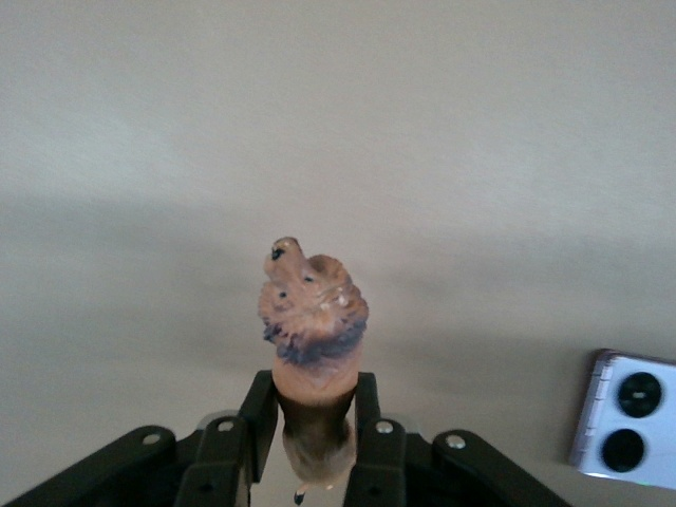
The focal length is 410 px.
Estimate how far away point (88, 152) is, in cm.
26.0
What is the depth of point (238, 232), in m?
0.266
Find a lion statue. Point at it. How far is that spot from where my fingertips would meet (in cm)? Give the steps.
Where the fingertips would meet: at (315, 412), depth ≈ 16.4 cm
Lion statue: at (313, 306), depth ≈ 11.6 cm
Ahead = object depth − fingertip depth = 11.6 − 16.4 = -4.8 cm
Right of the fingertips ≈ 0.2 cm
Down from the fingertips ≈ -4.8 cm
Total distance = √(ahead² + right² + down²) = √((-4.8)² + 0.2² + (-4.8)²) = 6.8 cm
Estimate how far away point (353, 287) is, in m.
0.126
